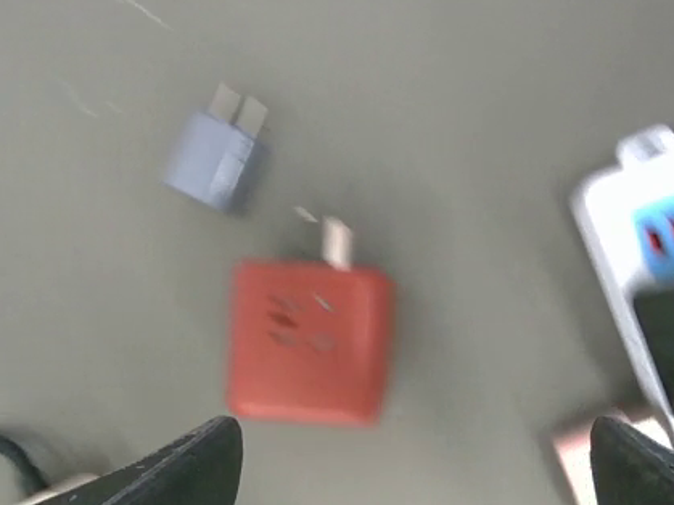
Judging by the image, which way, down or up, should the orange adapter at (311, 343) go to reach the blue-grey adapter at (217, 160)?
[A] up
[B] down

[A]

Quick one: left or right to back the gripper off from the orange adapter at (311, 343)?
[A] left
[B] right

[B]

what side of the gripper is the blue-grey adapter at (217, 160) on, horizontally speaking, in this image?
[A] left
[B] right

[A]

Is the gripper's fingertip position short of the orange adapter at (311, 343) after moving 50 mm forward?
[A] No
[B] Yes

[B]

